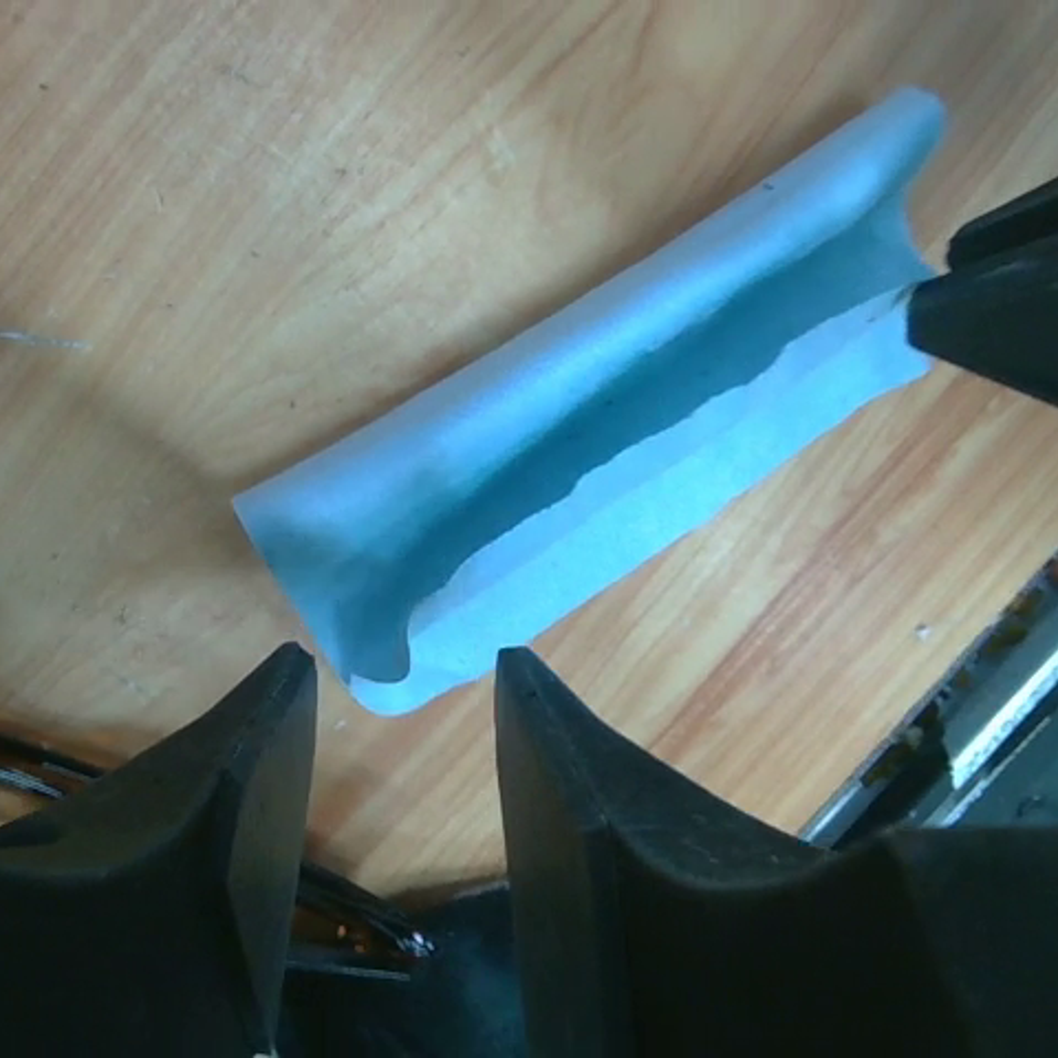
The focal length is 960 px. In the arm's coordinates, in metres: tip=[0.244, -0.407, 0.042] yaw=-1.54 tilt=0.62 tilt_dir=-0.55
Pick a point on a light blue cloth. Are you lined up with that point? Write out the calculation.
Light blue cloth: at (459, 523)
Going straight down, the gripper lands at: (361, 601)
Gap right in the picture ≈ 0.017 m
Gap up in the picture ≈ 0.012 m
Picture right, in the arm's axes = (cos(yaw), sin(yaw)) = (cos(-1.54), sin(-1.54)) = (0.031, -1.000)
Picture up, in the arm's axes = (-sin(yaw), cos(yaw)) = (1.000, 0.031)
Move = gap right * picture right + gap up * picture up = 0.017 * (0.031, -1.000) + 0.012 * (1.000, 0.031) = (0.013, -0.017) m
New position = tip + move = (0.244, -0.407) + (0.013, -0.017) = (0.257, -0.424) m
Distance to move = sqrt(0.013^2 + (-0.017)^2) = 0.021 m
Lined up (within 0.02 m)? 0.021 >= 0.02, so no
